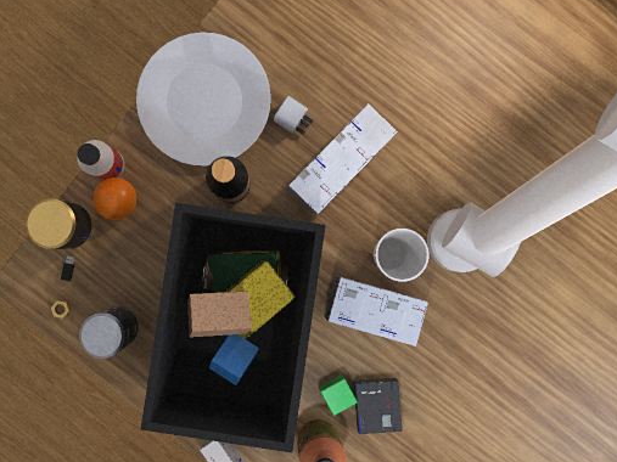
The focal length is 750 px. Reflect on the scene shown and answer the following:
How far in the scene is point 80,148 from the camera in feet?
3.44

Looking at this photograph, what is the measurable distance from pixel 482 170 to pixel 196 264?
1.587 feet

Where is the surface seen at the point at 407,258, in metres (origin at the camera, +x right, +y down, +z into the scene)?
(0.155, 0.043, 1.197)

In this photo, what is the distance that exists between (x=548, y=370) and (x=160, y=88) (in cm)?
76.7

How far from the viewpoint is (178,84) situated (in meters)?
1.19

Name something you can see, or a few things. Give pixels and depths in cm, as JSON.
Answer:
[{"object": "can", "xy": [108, 332], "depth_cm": 106.2}, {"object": "box", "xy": [224, 461], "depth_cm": 110.3}, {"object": "cup", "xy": [402, 254], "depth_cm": 120.7}]

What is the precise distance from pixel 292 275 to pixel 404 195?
0.22m

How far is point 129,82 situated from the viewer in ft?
6.43

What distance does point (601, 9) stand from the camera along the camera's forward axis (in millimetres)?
1238

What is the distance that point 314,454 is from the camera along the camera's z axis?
1063mm

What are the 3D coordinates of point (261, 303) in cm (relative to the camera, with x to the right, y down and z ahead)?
(-6.8, 10.3, 105.9)

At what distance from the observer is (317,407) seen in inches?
47.16

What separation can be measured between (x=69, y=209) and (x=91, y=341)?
0.19 metres

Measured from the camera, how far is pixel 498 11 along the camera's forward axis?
1229 mm

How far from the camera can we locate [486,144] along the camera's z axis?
1223 millimetres

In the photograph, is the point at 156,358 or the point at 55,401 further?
the point at 55,401
